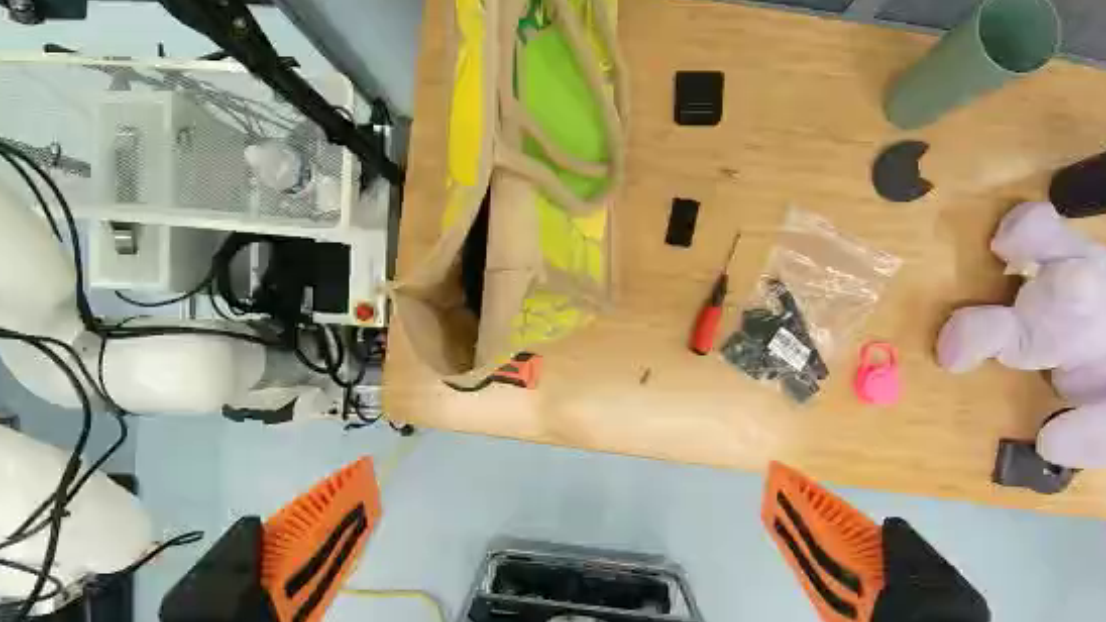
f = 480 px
Question: Is the width of the plastic packet located at (x=822, y=281) above 20 cm?
Answer: No.

Question: What's the distance between the green cup located at (x=1010, y=35) and the red screwdriver located at (x=709, y=316) (cm)?
Answer: 41.8

Question: How long is the plastic packet located at (x=822, y=281), measured along its longest visible side (cm)?
Answer: 21.4

Question: Identify the one closer to the camera: the green cup located at (x=1010, y=35) or the bag located at (x=521, y=35).
Answer: bag

